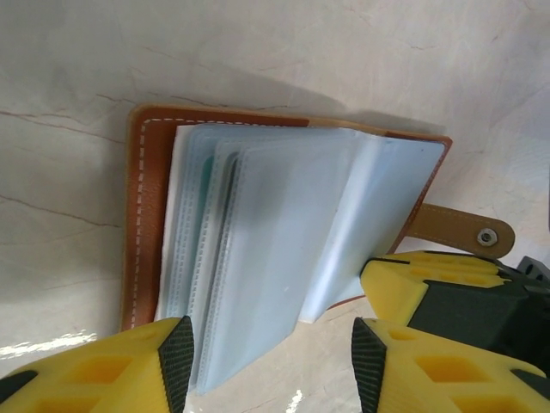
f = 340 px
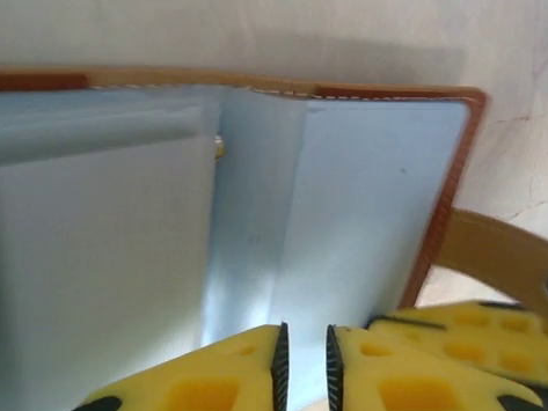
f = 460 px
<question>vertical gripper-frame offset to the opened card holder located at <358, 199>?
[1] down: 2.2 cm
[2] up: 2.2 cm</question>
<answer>2</answer>
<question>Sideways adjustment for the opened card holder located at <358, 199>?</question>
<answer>Right: 1.2 cm.</answer>
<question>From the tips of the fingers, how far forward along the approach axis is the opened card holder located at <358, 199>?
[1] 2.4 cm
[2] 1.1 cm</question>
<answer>1</answer>
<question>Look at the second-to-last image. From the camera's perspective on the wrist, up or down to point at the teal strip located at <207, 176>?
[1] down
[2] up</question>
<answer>2</answer>
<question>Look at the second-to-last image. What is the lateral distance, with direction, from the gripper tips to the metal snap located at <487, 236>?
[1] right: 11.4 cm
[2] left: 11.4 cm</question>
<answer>1</answer>
